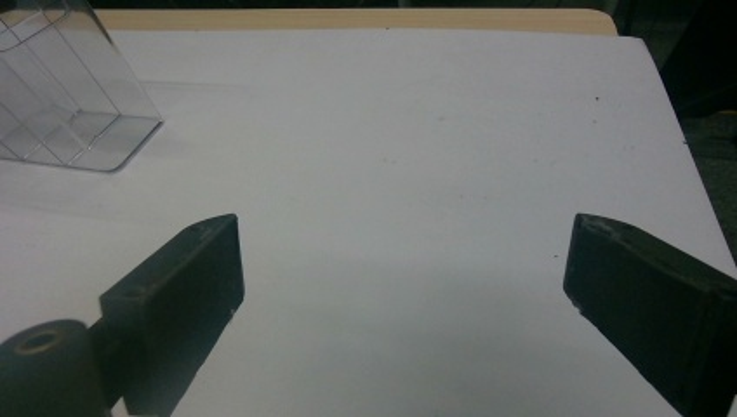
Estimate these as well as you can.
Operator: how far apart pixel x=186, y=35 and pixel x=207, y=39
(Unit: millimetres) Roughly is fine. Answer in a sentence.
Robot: In the real scene, pixel x=186, y=35 and pixel x=207, y=39 are separated by 30 mm, point to point.
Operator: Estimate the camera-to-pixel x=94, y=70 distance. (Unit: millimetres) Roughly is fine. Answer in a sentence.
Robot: Measured from the camera, pixel x=94, y=70 is 223 mm away.
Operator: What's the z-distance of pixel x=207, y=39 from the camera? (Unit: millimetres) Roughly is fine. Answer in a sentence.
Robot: Looking through the camera, pixel x=207, y=39 is about 365 mm away.
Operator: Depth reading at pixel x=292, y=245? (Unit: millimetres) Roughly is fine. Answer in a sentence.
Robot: Pixel x=292, y=245 appears at a camera distance of 196 mm.
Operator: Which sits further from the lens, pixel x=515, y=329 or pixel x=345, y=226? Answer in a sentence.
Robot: In terms of distance to the camera, between pixel x=345, y=226 and pixel x=515, y=329 the larger belongs to pixel x=345, y=226.
